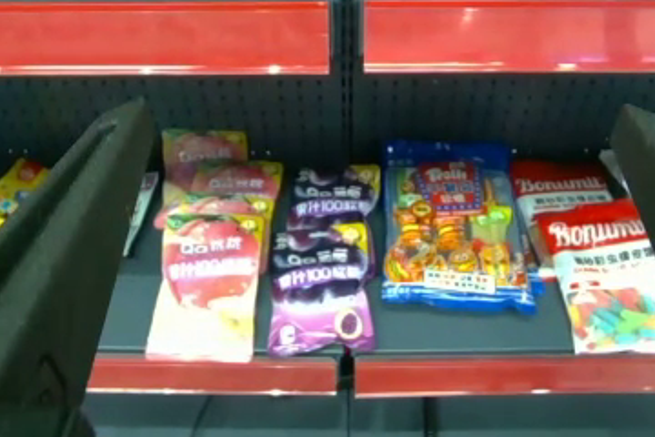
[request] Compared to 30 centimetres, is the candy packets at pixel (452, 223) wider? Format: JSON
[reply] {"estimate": false}
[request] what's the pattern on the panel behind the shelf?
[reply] it's covered in rows of small holes, like pegboard.
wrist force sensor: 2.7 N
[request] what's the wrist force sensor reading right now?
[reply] the wrist force sensor reads 2.7 N.
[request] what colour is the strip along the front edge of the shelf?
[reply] red
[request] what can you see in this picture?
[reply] candy packets, store shelves, gripper fingers
